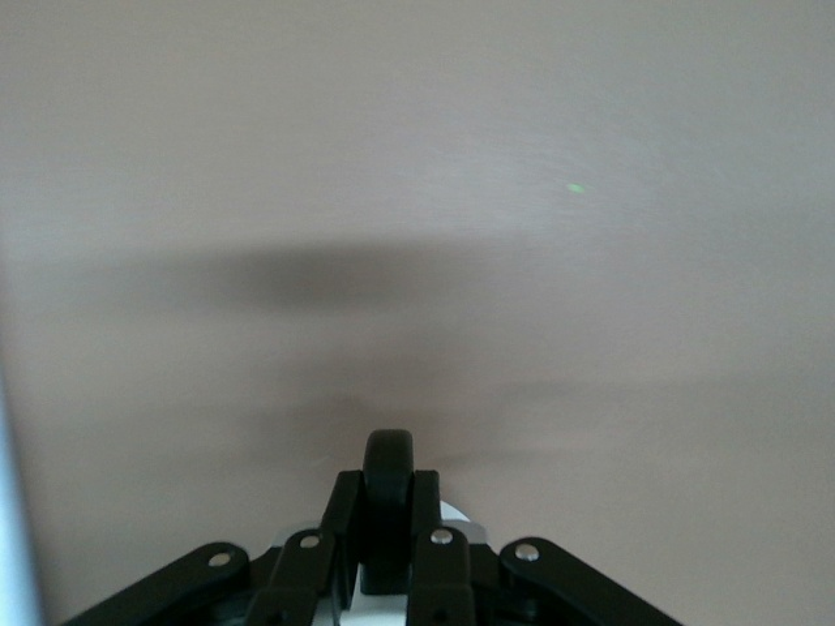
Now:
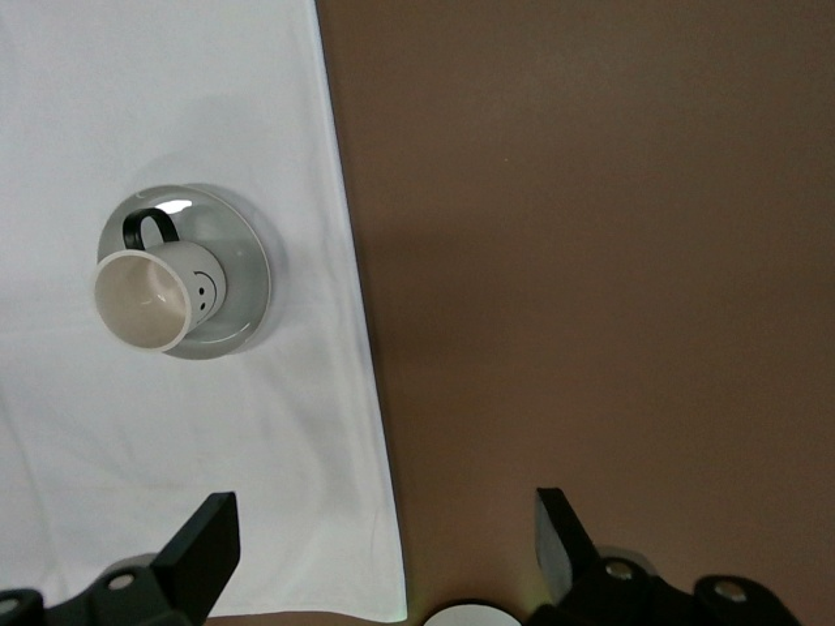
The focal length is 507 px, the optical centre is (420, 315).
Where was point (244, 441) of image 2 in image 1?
out of view
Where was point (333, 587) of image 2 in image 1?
out of view
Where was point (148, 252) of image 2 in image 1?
out of view
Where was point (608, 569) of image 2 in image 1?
on the gripper
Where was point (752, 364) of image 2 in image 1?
out of view
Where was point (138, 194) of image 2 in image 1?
out of view
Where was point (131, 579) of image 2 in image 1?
on the gripper
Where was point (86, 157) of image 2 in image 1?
out of view
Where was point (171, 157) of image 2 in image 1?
out of view
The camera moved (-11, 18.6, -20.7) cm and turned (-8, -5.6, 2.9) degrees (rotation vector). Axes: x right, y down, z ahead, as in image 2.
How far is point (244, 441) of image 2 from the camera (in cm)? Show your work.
Same point in image 1: out of view, so can't triangulate
Depth ≈ 57.7 cm
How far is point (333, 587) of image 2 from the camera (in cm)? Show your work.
Same point in image 1: out of view, so can't triangulate
Depth ≈ 62.7 cm
